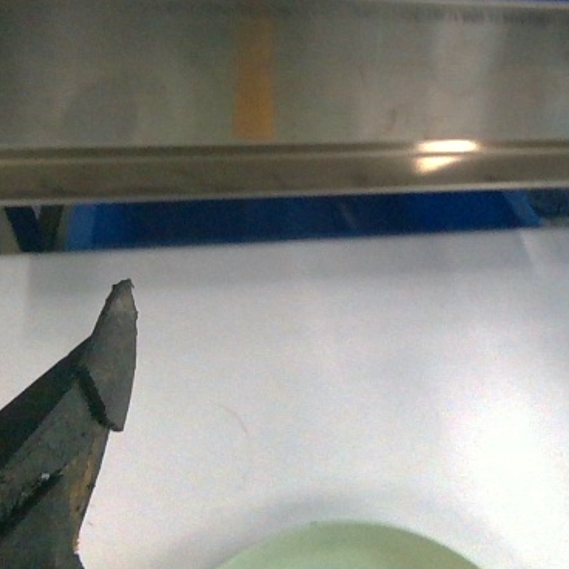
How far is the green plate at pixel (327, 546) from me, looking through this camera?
about 259 millimetres
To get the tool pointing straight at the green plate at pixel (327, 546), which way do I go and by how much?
left by 8 millimetres / down by 184 millimetres
